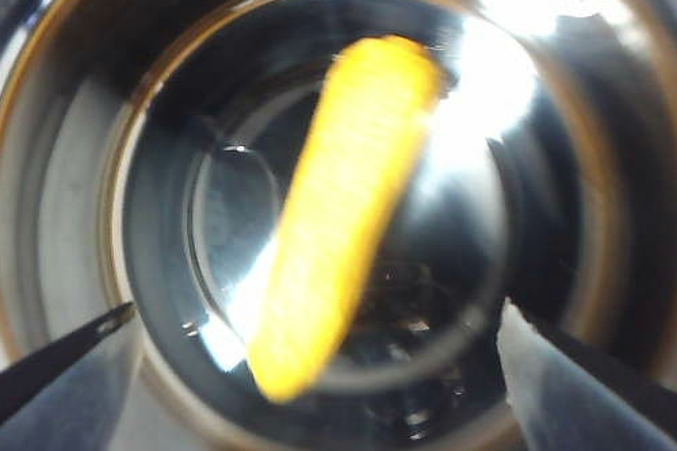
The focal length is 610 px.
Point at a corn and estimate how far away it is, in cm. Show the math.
Pixel: (383, 83)
Edge pixels: (277, 401), (399, 37)
Size in the image = sqrt((399 - 277)**2 + (401 - 37)**2) = 384 px
Real size ~ 12.9 cm
Distance from the camera = focal length * real size / size in the image = 610 * 12.9 / 384 = 20.5 cm
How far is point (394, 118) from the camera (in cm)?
20.4
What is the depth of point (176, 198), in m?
0.266
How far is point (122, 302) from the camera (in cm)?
25.2
